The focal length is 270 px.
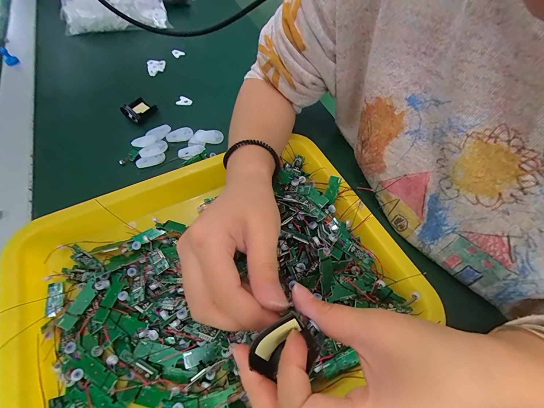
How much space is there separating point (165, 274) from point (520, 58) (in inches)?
11.56

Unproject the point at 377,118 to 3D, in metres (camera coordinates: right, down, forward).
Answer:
(0.095, -0.077, 0.244)

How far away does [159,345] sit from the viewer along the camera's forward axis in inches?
8.63

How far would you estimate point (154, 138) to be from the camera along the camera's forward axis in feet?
1.184

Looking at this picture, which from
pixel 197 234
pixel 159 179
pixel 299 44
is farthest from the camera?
pixel 159 179

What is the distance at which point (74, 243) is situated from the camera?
28.0cm

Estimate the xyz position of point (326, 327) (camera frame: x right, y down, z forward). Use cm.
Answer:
(2.9, 6.7, 14.7)

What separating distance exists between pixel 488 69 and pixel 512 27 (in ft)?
0.076

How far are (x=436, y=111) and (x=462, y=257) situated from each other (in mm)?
133

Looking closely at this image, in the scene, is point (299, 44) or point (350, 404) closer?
point (350, 404)

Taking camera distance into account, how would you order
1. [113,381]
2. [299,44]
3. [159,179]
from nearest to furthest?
[113,381] → [299,44] → [159,179]

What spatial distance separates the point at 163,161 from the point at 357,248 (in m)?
0.256

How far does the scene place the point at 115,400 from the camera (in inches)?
8.19

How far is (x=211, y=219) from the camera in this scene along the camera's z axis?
0.165 meters

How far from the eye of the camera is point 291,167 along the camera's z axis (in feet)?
1.026

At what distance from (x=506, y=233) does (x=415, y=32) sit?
16.0 centimetres

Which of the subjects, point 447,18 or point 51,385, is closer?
point 447,18

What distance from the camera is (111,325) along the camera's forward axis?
0.755 ft

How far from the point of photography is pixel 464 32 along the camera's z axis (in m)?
0.163

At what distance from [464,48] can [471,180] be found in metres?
0.091

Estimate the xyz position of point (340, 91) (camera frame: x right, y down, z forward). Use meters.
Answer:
(0.070, -0.115, 0.278)

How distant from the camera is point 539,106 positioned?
154 millimetres

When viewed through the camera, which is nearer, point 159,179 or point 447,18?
point 447,18
